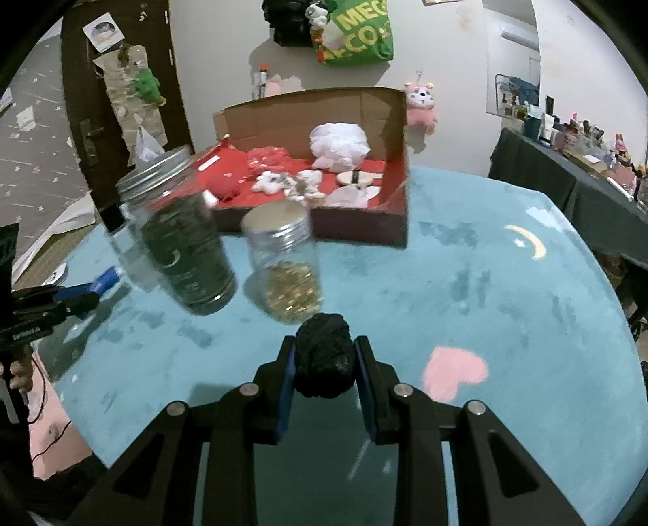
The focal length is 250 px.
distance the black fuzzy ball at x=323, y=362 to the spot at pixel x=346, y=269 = 129 millimetres
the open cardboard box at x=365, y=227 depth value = 216 millimetres
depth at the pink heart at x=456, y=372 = 135 millimetres
